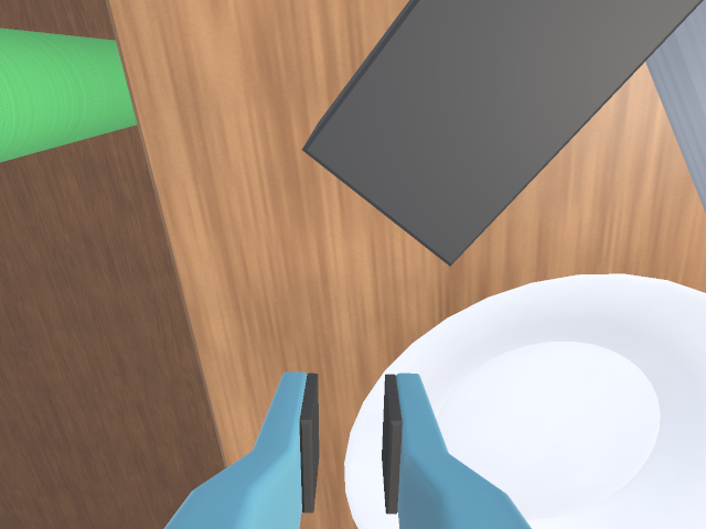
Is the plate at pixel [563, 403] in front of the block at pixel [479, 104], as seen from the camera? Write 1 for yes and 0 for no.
0
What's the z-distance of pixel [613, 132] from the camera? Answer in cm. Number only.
16.2
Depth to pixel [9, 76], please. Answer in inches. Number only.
12.0
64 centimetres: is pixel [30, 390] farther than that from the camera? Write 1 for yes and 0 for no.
1
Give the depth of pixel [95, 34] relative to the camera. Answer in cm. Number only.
75.5
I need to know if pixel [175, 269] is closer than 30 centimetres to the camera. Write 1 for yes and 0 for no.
1
